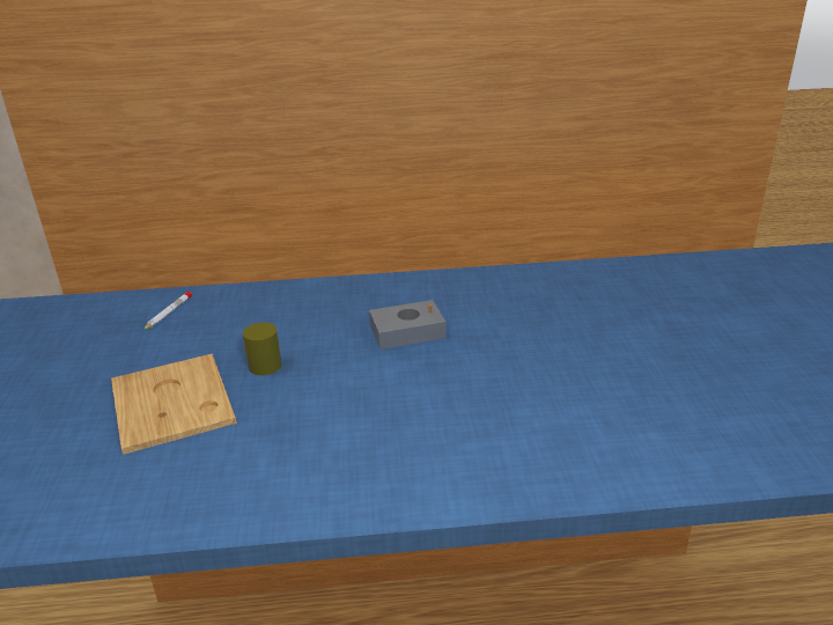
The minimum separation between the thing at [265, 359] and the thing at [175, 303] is 0.17 metres.
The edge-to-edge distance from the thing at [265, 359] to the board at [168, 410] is 0.03 metres.
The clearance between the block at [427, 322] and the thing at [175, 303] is 0.27 metres.
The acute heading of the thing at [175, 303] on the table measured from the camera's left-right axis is 69°.
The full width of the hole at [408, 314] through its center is 0.03 metres.
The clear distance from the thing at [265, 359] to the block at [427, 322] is 0.12 metres.
